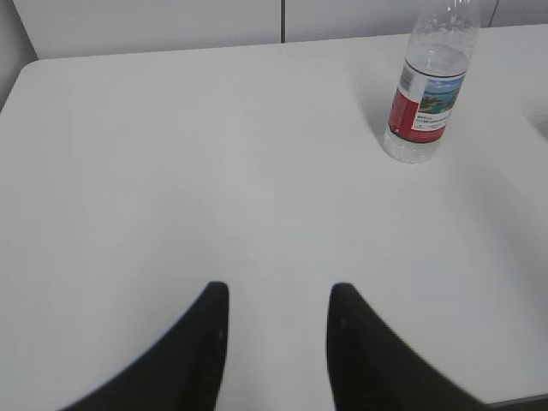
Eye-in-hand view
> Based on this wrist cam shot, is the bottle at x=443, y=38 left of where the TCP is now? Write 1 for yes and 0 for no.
0
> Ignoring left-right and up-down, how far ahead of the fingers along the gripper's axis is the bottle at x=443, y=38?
roughly 32.8 centimetres
